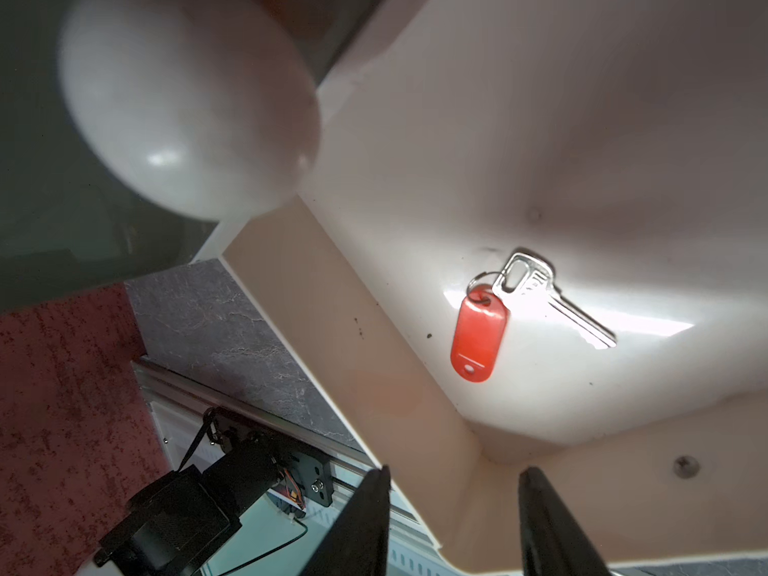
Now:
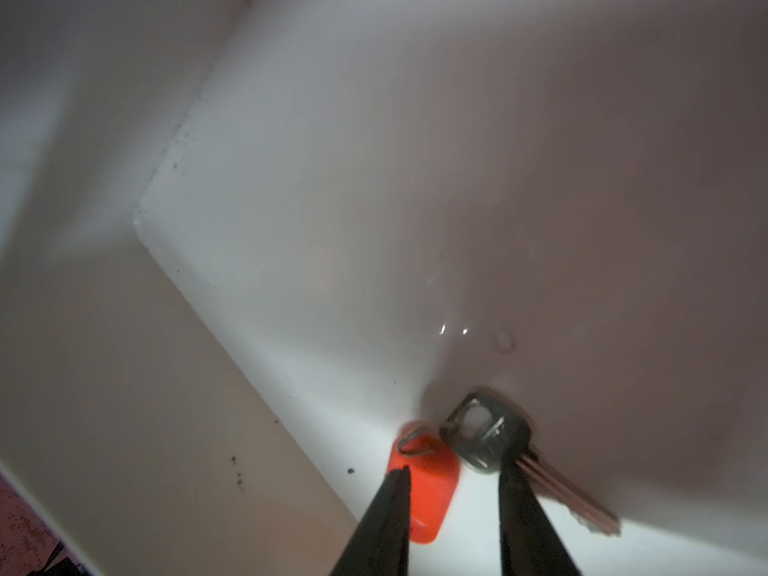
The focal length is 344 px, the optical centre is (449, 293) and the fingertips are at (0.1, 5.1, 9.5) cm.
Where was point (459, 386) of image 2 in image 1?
[506, 250]
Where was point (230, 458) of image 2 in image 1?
[353, 319]
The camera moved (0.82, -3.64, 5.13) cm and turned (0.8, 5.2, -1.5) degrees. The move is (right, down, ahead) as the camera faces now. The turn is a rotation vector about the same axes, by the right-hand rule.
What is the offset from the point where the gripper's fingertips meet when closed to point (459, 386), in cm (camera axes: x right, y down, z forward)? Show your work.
Match in image 1: (506, 250)
Lens distortion: small, but non-square pixels can throw off triangulation
Estimated depth ≈ 9.0 cm
Right of the camera = (x - centre x) * depth / focal length = (459 - 449) * 9.0 / 344 = 0.3 cm
Down from the camera = (y - centre y) * depth / focal length = (386 - 293) * 9.0 / 344 = 2.4 cm
Offset = (right, down, depth) - fingertips = (0.3, 2.4, 9.0) - (0.1, 5.1, 9.5) = (0.2, -2.7, -0.5) cm
Between the fingers? no
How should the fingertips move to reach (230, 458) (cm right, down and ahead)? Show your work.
Match in image 1: (353, 319)
Lens distortion: small
With the camera's turn undone = (353, 319) rotated by (-0.8, -5.2, 1.5) degrees = (318, 322)
Shift in y = 322 - 458 = -136 px
Pixels from centre = 322 - 293 = 29 px
Depth = (focal length * move down - pixels from centre * move ahead) / shift = (344 * (-3.64) - 29 * 5.13) / (-136) = (-1252.16 - 148.77) / (-136) = -1400.93 / (-136) = 10.3 cm
Right of the camera ≈ -6.6 cm
Down from the camera ≈ 4.6 cm
Offset = (right, down, depth) - fingertips = (-6.6, 4.6, 10.3) - (0.1, 5.1, 9.5) = (-6.7, -0.5, 0.8) cm
Between the fingers? no
